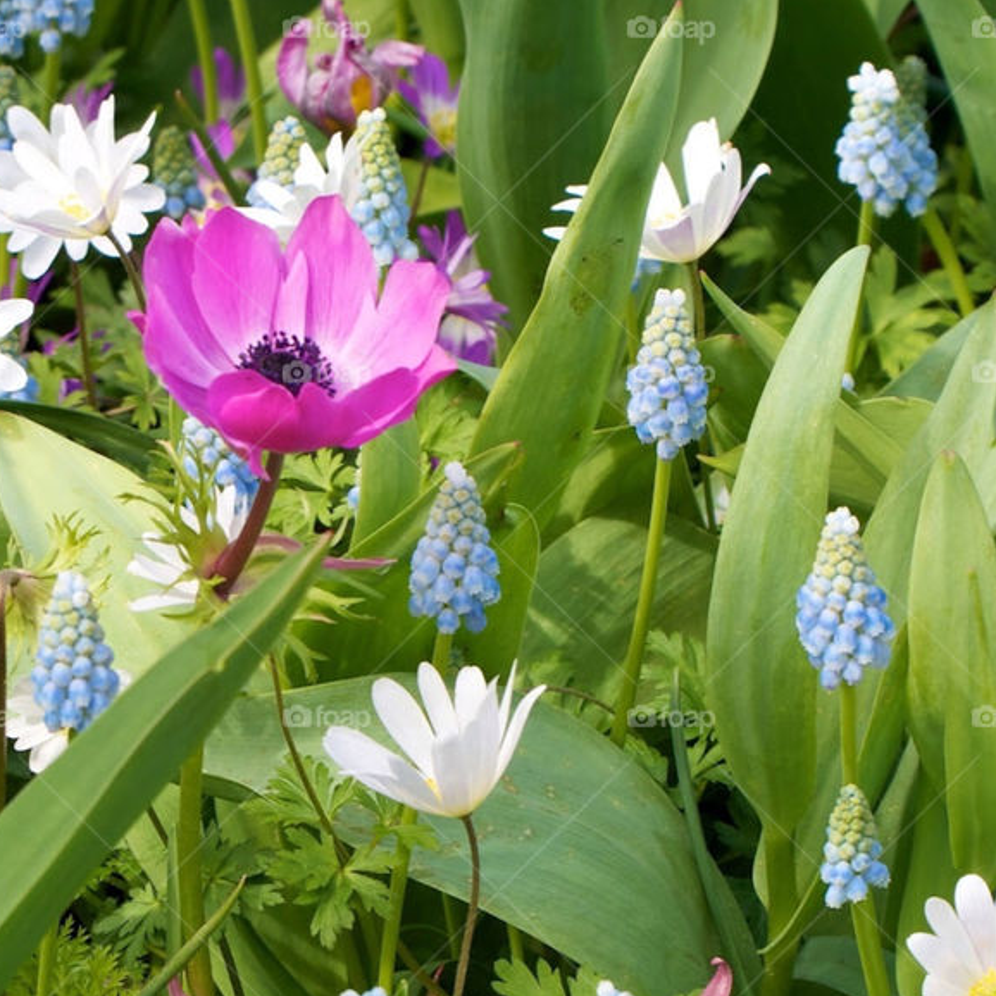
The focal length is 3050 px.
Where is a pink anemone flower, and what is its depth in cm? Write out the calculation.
Pixel: (288, 331)
Endpoints: (150, 300), (454, 366)
Size in the image = √((454 − 150)² + (366 − 300)²) = 311 px
True size ≈ 5.5 cm
Distance = focal length × true size / size in the image = 3050 × 5.5 / 311 = 53.9 cm
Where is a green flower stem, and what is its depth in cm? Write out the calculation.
Pixel: (643, 603)
Endpoints: (616, 745), (667, 462)
Size in the image = √((667 − 616)² + (745 − 462)²) = 288 px
True size ≈ 6.0 cm
Distance = focal length × true size / size in the image = 3050 × 6.0 / 288 = 63.5 cm
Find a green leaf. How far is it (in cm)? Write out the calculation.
Pixel: (779, 557)
Endpoints: (759, 810), (841, 257)
Size in the image = √((841 − 759)² + (810 − 257)²) = 559 px
True size ≈ 11.0 cm
Distance = focal length × true size / size in the image = 3050 × 11.0 / 559 = 60.0 cm
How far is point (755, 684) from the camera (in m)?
0.595
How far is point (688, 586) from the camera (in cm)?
70.9
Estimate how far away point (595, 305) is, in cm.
63.5
